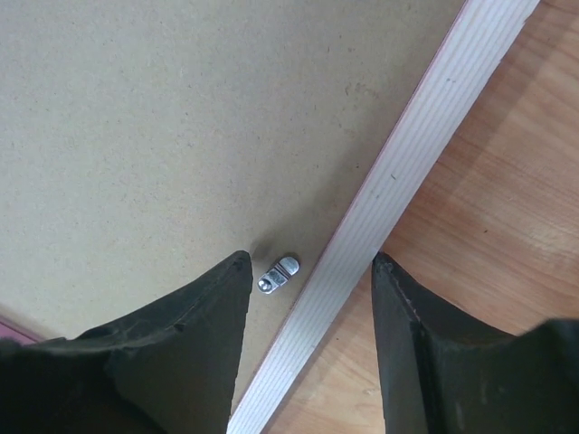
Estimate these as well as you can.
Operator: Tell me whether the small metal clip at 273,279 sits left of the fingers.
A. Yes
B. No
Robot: A
